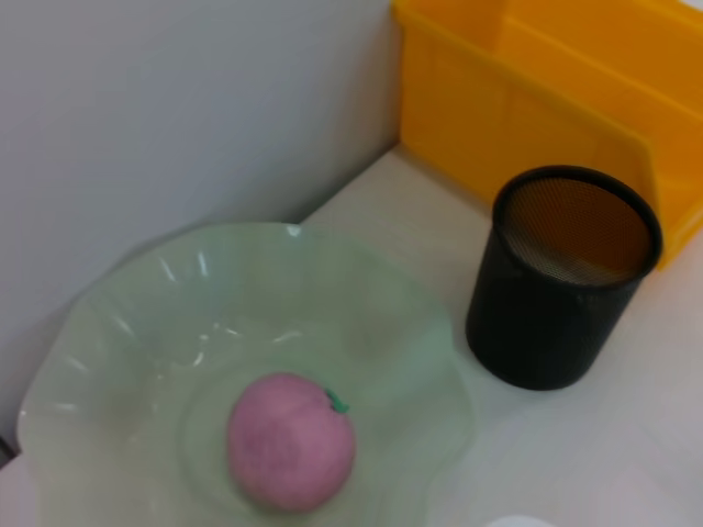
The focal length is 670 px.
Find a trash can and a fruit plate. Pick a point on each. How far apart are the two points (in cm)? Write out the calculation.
Trash can: pixel (575, 242), depth ≈ 39.5 cm
Fruit plate: pixel (225, 306), depth ≈ 40.1 cm
Gap in the image plane ≈ 21.0 cm
Depth gap = 40.1 - 39.5 = 0.6 cm
Total distance = sqrt(gap in the image plane^2 + depth gap^2) = sqrt(21.0^2 + 0.6^2) = 21.0 cm
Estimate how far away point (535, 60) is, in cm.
51.7
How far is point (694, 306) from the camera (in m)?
0.431
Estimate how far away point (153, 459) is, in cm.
36.1
